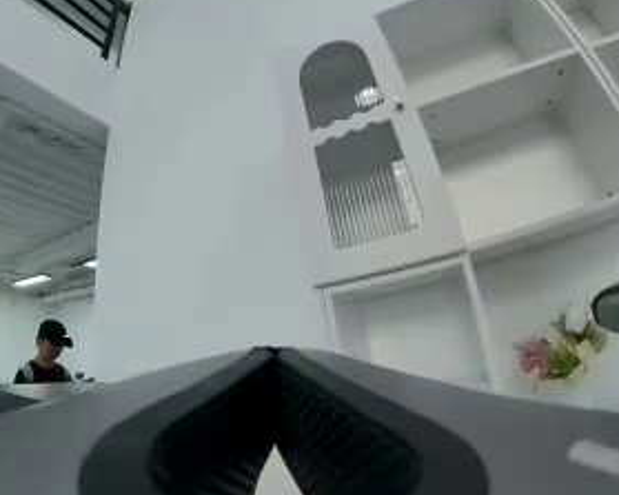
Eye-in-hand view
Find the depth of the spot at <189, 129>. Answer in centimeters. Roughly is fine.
124 centimeters
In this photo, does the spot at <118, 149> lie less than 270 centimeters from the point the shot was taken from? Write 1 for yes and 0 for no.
1
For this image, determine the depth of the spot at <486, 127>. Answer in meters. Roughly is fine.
0.78 meters
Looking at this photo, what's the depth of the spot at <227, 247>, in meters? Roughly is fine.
1.06 meters
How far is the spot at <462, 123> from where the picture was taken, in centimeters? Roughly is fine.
74 centimeters
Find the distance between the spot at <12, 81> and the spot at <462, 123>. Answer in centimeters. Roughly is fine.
178 centimeters
